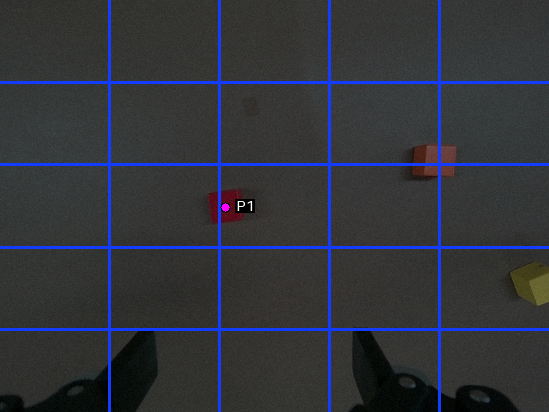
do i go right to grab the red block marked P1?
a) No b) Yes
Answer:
a
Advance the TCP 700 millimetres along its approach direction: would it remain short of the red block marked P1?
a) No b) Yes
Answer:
a
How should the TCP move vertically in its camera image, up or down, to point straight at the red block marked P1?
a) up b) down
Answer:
a
